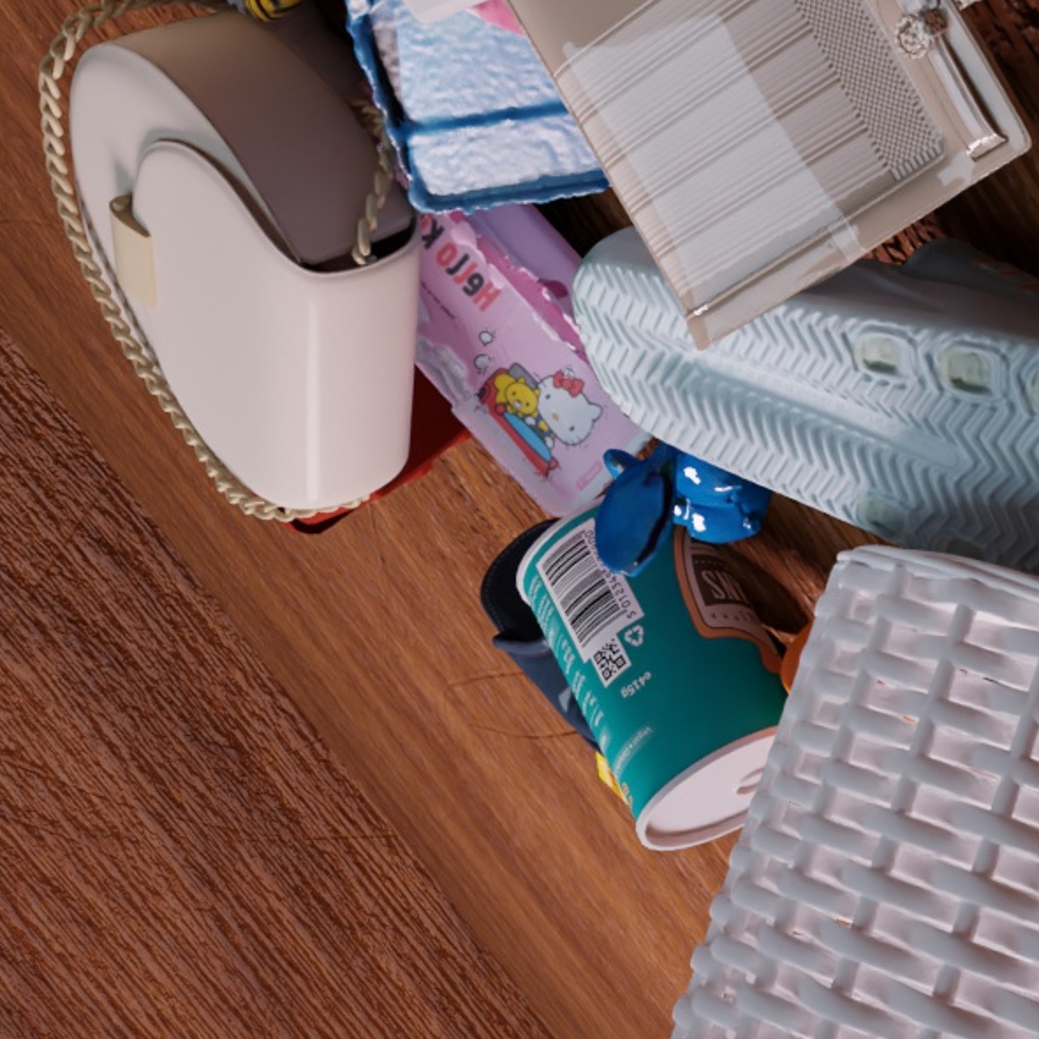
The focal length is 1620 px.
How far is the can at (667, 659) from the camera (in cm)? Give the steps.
Edges: (569, 518), (736, 830)
Real size: about 17.0 cm
Size in pixels = sqrt((736 - 569)^2 + (830 - 518)^2) = 354 px
Distance from the camera = focal length * real size / size in pixels = 1620 * 17.0 / 354 = 77.8 cm
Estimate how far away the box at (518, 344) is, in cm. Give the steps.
Edges: (455, 211), (574, 515)
Real size: about 15.2 cm
Size in pixels = sqrt((574 - 455)^2 + (515 - 211)^2) = 326 px
Distance from the camera = focal length * real size / size in pixels = 1620 * 15.2 / 326 = 75.5 cm
